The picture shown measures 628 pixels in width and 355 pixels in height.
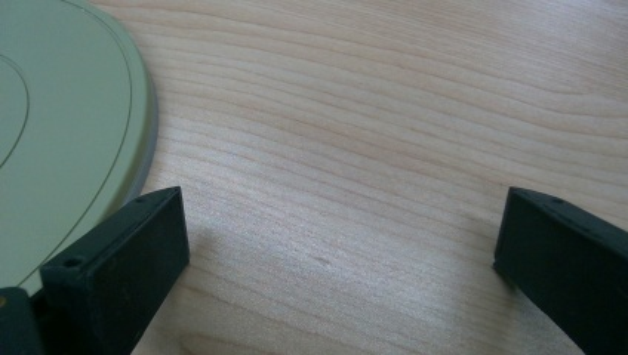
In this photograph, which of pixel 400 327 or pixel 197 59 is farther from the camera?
pixel 197 59

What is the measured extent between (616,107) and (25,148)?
0.206 metres

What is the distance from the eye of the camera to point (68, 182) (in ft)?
0.317

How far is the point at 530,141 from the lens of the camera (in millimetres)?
113

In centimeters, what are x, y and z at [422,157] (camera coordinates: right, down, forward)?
(3.7, -0.7, 11.0)

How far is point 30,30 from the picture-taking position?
0.125 meters

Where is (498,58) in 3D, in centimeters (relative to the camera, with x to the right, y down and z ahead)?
(7.6, -4.9, 13.1)

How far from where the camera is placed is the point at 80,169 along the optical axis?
0.098 m

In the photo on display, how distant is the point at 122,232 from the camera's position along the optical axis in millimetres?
62

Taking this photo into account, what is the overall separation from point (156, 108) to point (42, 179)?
41 mm

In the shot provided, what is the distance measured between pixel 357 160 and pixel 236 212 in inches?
1.71

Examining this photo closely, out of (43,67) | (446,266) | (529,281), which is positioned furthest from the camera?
(43,67)

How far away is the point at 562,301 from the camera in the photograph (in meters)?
0.066

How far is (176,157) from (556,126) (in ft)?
0.443

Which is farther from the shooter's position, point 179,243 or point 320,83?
point 320,83

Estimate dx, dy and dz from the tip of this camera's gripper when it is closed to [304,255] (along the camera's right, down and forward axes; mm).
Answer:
(-12, 17, -17)

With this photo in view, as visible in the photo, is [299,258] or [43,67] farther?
[43,67]

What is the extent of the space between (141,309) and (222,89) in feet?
0.277

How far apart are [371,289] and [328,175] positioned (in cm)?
3.8

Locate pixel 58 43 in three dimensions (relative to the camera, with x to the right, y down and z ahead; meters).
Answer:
(-0.097, -0.051, 0.122)

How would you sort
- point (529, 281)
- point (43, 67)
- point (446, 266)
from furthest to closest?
1. point (43, 67)
2. point (446, 266)
3. point (529, 281)

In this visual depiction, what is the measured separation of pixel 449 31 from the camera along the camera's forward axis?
0.451 feet

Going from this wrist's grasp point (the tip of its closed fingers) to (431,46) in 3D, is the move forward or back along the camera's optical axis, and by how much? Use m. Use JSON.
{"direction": "forward", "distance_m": 0.021}

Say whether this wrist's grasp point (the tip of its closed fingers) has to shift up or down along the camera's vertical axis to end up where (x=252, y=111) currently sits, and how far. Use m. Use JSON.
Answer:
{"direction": "up", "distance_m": 0.031}

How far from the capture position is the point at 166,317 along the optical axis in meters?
0.088

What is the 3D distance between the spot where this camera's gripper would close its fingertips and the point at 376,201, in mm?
15

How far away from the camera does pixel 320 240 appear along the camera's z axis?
0.097m
